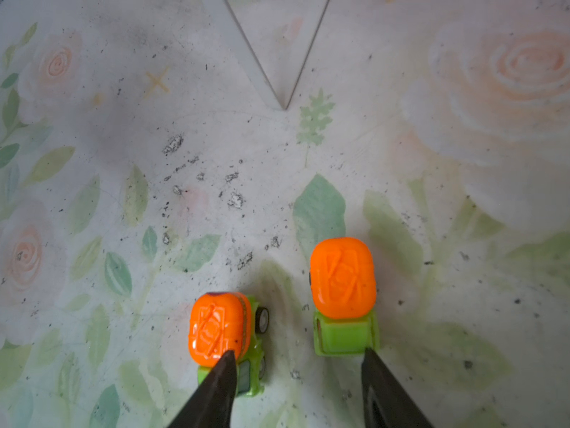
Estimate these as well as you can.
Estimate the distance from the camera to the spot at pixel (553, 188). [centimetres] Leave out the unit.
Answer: 10.2
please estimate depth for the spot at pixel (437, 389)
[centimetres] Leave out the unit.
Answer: 10.0
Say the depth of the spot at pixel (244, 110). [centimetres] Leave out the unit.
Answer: 17.0
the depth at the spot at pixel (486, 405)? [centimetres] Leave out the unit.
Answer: 9.3
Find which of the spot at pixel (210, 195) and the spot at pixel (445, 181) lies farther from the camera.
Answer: spot at pixel (210, 195)
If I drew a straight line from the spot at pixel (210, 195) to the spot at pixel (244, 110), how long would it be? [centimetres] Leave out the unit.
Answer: 6.0
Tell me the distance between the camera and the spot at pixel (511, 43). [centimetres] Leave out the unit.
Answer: 12.2
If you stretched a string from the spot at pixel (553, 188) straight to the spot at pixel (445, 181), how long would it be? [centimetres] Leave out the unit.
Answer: 4.3
